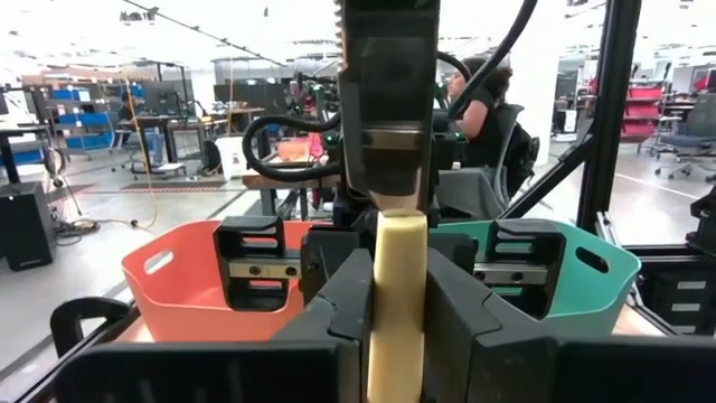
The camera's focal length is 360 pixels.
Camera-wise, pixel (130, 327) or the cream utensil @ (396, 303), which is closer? The cream utensil @ (396, 303).
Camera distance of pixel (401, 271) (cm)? 8.5 centimeters.
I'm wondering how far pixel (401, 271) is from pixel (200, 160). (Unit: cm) 600.1 centimeters.
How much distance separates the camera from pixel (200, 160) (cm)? 552.1 centimeters.
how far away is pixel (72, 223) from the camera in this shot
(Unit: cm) 335.9 centimeters.
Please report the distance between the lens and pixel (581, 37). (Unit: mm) 4873 millimeters.
